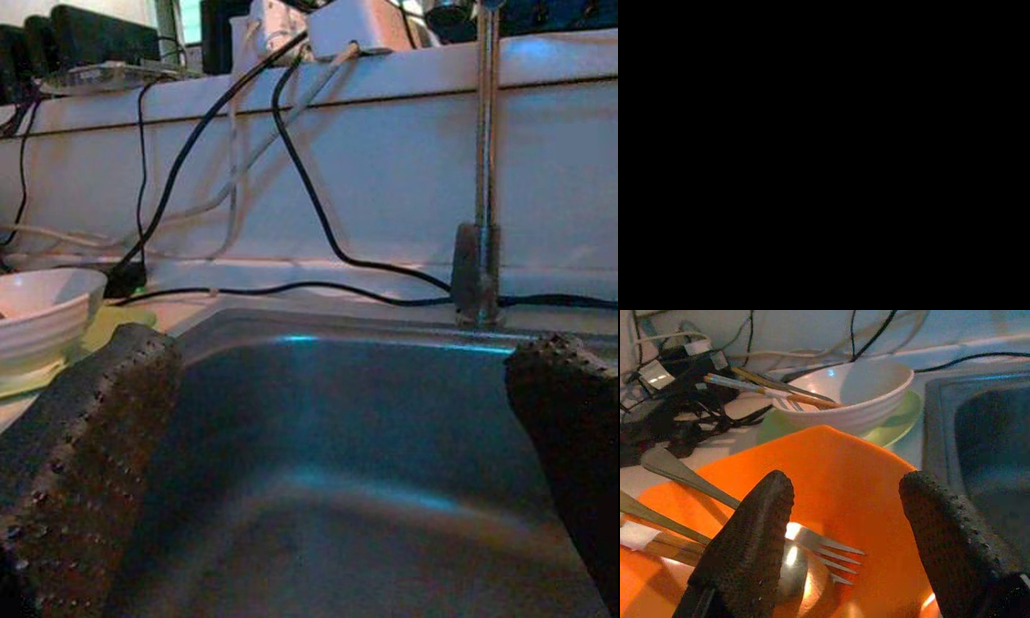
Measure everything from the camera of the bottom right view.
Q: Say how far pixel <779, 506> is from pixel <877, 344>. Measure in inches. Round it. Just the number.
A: 18
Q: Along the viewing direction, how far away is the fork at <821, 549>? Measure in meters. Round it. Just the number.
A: 0.17
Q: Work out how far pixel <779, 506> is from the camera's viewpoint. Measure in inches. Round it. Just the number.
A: 3
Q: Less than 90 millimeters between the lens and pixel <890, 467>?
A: No.
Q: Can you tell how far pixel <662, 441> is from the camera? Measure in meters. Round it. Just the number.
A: 0.38
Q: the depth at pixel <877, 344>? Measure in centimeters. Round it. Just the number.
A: 47
